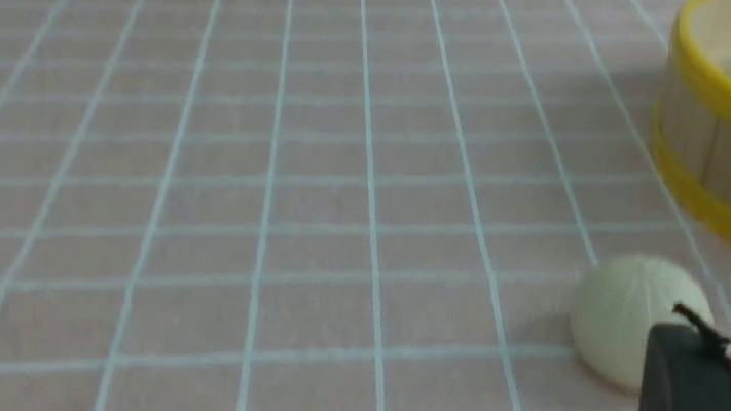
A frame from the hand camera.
Q: Say how far the surface at (351, 165) is from the surface at (227, 224). Tell me briefly.
A: That's roughly 73 mm.
Q: Does the surface at (628, 34) appear closer to the camera than the surface at (208, 258) in this picture? (Y/N)
A: N.
Q: Calculate the distance from the surface at (628, 34) to the surface at (208, 258). Tell me briefly.
A: I get 336 mm.
Q: If you stretched a string from the surface at (166, 78) straight to the surface at (267, 27), how long would it be? Tell me briefly.
A: They're about 89 mm apart.
Q: How far away does the surface at (163, 187) sit from the point where this was shot? Tell me briefly.
A: 441 mm from the camera.
